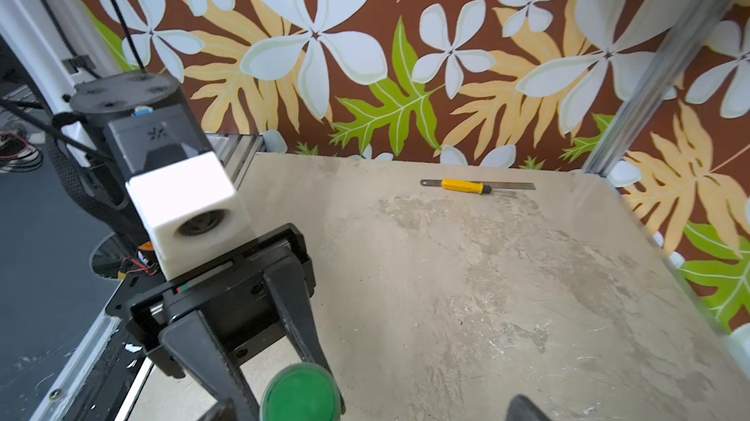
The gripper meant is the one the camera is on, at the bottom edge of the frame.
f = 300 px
the green lid sideways correction:
3.0 centimetres left.
axial distance tip to the green lid:
2.5 centimetres.
